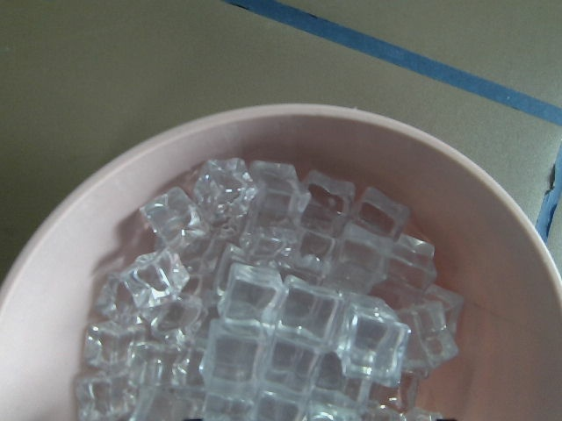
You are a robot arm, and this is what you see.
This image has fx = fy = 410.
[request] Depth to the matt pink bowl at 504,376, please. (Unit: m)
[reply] Close to 0.171 meters.
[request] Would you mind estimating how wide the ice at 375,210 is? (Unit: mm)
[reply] Something like 17 millimeters.
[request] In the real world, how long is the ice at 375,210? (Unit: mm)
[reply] It's 25 millimeters long.
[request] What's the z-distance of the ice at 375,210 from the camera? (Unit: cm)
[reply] 18.7 centimeters from the camera.
